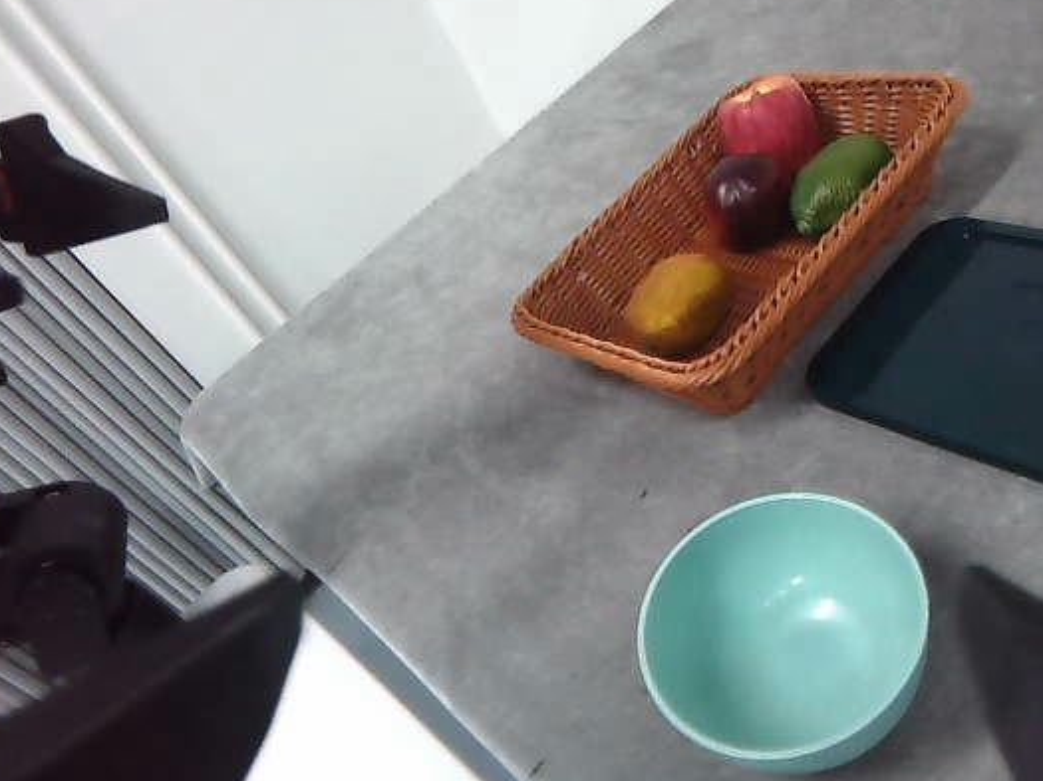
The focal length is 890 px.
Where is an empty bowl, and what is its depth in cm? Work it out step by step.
Pixel: (783, 628)
Edges: (782, 493), (782, 772)
Span in the image = 772 − 493 = 279 px
True span ≈ 11.8 cm
Distance from the camera = focal length × true span / span in the image = 890 × 11.8 / 279 = 37.6 cm
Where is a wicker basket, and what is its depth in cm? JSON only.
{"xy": [744, 245], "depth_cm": 61.6}
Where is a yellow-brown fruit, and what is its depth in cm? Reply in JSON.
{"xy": [674, 301], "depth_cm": 54.5}
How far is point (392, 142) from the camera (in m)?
1.47
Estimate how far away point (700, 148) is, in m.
0.66
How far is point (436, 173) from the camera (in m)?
1.53
